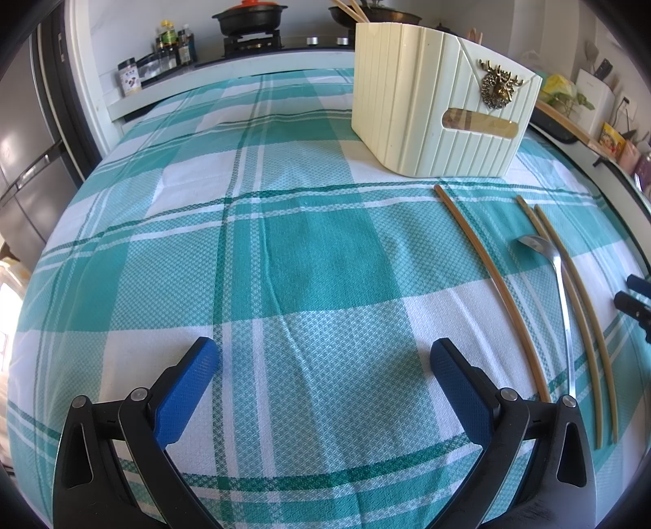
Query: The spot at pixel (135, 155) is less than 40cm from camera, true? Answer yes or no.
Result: Yes.
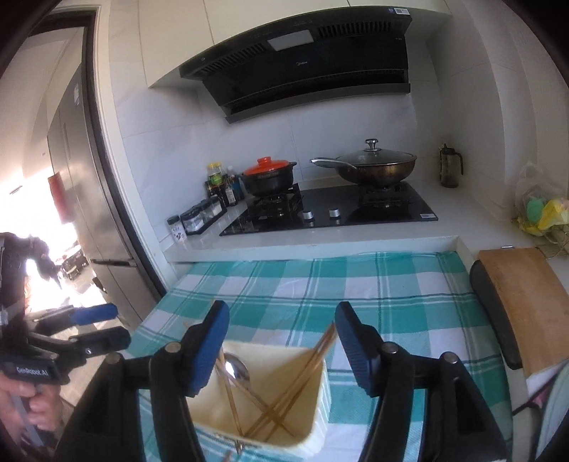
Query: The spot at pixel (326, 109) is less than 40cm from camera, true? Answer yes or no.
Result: No.
